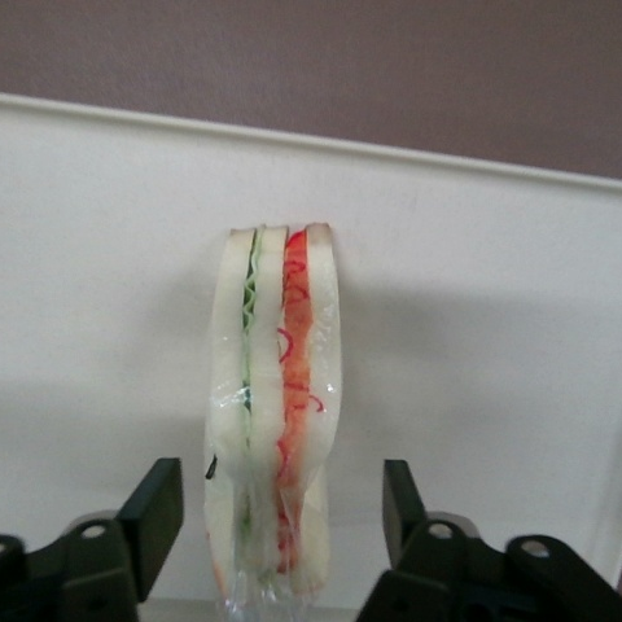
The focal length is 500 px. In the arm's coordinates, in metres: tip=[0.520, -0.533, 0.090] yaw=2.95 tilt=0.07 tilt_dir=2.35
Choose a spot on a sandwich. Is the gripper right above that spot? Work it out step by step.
Sandwich: at (275, 402)
Going straight down, the gripper lands at: (285, 465)
Offset right in the picture ≈ -0.003 m
Offset up in the picture ≈ 0.021 m
Picture right, in the arm's axes = (cos(yaw), sin(yaw)) = (cos(2.95), sin(2.95)) = (-0.982, 0.190)
Picture up, in the arm's axes = (-sin(yaw), cos(yaw)) = (-0.190, -0.982)
Move = offset right × picture right + offset up × picture up = -0.003 × (-0.982, 0.190) + 0.021 × (-0.190, -0.982) = (-0.001, -0.021) m
Goal = tip + move = (0.520, -0.533) + (-0.001, -0.021) = (0.519, -0.554) m
Distance to move = √((-0.001)² + (-0.021)²) = 0.021 m
Lined up (within 0.02 m)? 0.021 ≥ 0.02, so no
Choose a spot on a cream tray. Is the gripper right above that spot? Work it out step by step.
Cream tray: at (46, 258)
Going straight down, the gripper lands at: (285, 465)
Offset right in the picture ≈ -0.107 m
Offset up in the picture ≈ 0.066 m
Picture right, in the arm's axes = (cos(yaw), sin(yaw)) = (cos(2.95), sin(2.95)) = (-0.982, 0.190)
Picture up, in the arm's axes = (-sin(yaw), cos(yaw)) = (-0.190, -0.982)
Move = offset right × picture right + offset up × picture up = -0.107 × (-0.982, 0.190) + 0.066 × (-0.190, -0.982) = (0.093, -0.085) m
Goal = tip + move = (0.520, -0.533) + (0.093, -0.085) = (0.613, -0.618) m
Distance to move = √(0.093² + (-0.085)²) = 0.126 m
Lined up (within 0.02 m)? 0.126 ≥ 0.02, so no
